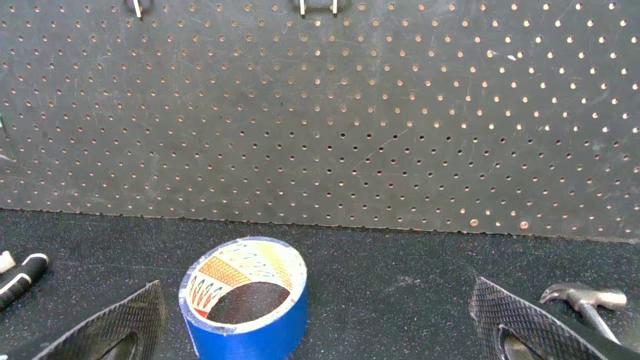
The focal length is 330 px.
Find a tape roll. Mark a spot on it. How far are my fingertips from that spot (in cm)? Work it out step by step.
Where the fingertips would meet: pixel (319, 283), depth ≈ 9.9 cm
Tape roll: pixel (243, 286), depth ≈ 29.2 cm
Forward = object depth − fingertip depth = 29.2 − 9.9 = 19.3 cm
Right of the fingertips ≈ -6.7 cm
Down from the fingertips ≈ 6.2 cm
Straight-line distance = √(forward² + right² + down²) = √(19.3² + (-6.7)² + 6.2²) = 21.3 cm
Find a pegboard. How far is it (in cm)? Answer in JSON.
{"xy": [430, 115], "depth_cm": 30.8}
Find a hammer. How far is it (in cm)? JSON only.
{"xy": [585, 298], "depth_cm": 25.6}
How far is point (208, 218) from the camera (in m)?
0.38
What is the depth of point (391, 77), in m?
0.30
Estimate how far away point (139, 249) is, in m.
0.34
